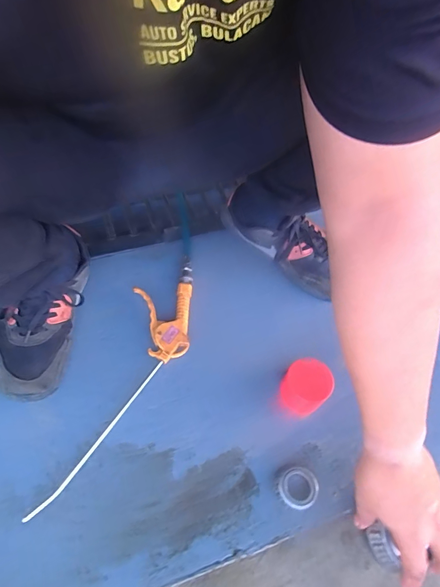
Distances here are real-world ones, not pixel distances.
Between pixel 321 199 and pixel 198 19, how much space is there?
0.170m

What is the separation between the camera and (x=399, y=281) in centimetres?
29.2

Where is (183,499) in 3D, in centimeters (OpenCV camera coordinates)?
(-4.5, 25.7, 45.0)

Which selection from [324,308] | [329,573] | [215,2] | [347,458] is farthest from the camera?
[324,308]

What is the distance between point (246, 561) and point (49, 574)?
0.222 meters

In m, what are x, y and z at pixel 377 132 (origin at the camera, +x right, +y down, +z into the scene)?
(0.100, -0.103, 0.230)

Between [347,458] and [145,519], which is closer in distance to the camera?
[145,519]

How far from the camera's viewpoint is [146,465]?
467mm

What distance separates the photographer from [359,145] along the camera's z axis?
0.244m

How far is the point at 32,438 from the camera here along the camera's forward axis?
47.2 cm

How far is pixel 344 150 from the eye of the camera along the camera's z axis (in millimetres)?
258

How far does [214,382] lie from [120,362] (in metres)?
0.145

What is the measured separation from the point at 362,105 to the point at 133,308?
0.466m

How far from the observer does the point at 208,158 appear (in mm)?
415

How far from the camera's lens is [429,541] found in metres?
0.343

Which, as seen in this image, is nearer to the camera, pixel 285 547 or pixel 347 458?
pixel 285 547

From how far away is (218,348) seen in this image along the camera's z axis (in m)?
0.588

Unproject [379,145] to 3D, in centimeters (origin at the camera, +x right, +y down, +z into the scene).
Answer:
(10.5, -9.8, 23.7)

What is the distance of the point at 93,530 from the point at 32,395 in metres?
0.184

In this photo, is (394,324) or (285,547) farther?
(285,547)

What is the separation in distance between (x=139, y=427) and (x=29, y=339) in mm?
189

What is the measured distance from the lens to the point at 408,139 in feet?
0.768

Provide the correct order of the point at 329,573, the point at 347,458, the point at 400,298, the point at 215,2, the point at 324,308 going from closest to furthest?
the point at 215,2, the point at 400,298, the point at 329,573, the point at 347,458, the point at 324,308
